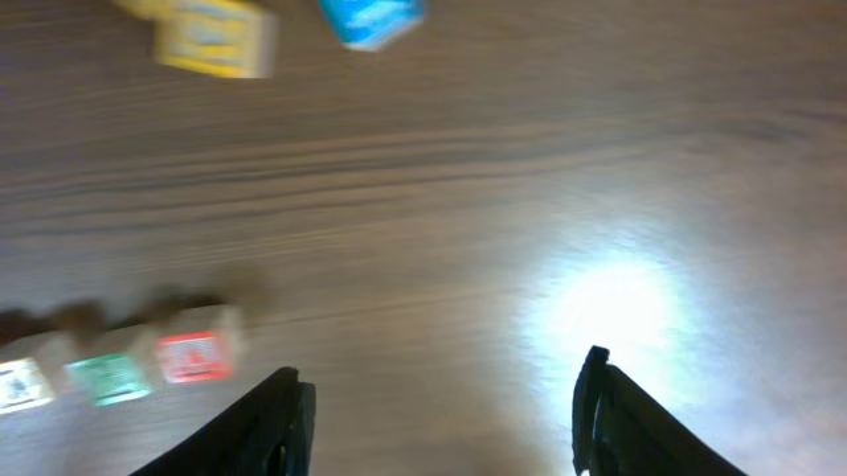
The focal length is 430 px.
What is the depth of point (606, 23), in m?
0.219
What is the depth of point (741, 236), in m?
0.264
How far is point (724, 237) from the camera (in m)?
0.263
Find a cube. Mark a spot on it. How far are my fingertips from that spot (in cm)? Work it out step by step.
Where the fingertips would meet: at (418, 394), depth ≈ 9.5 cm
Cube: at (201, 337), depth ≈ 23.2 cm
Ahead = object depth - fingertip depth = 23.2 - 9.5 = 13.7 cm
Right of the fingertips ≈ -11.8 cm
Down from the fingertips ≈ 2.0 cm
Straight-line distance = sqrt(ahead^2 + right^2 + down^2) = sqrt(13.7^2 + (-11.8)^2 + 2.0^2) = 18.2 cm
